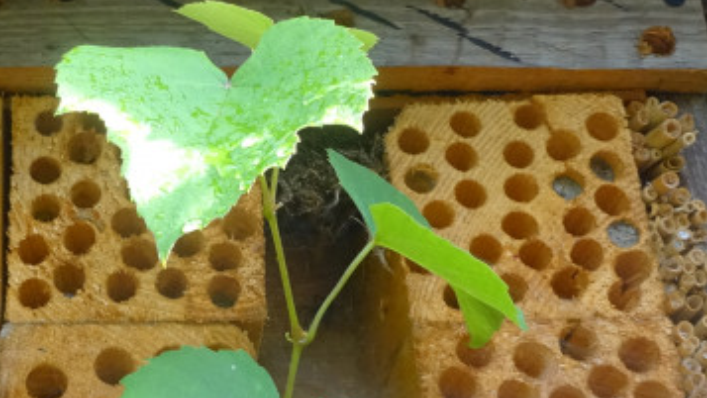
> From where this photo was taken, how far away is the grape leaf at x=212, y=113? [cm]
73.1
